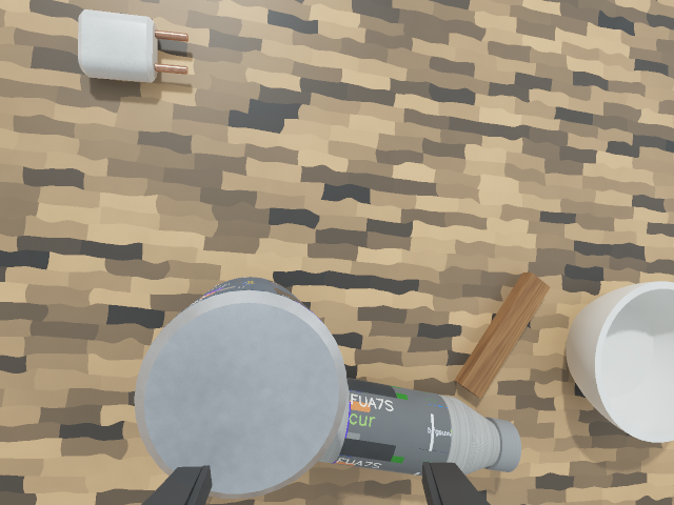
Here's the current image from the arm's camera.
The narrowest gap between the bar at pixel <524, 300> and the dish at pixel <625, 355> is 2.9 cm.
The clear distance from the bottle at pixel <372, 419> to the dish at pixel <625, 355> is 5.5 cm.
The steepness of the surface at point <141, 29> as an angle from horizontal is 3 deg.
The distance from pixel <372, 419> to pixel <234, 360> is 10.8 cm.
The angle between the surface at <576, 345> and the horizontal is 69 deg.
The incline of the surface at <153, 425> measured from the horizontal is 1 deg.
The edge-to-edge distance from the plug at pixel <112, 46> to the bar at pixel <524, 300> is 25.0 cm.
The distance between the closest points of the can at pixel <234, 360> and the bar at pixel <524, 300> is 10.3 cm.
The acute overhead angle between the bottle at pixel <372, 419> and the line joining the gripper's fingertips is 15 deg.
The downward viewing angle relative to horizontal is 78 deg.
